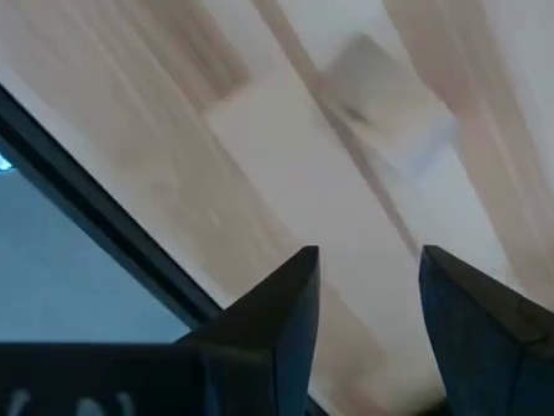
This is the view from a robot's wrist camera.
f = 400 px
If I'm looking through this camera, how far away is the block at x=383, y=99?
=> 18 cm
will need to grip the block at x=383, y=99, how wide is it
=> 4 cm
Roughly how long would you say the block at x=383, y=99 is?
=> 6 cm
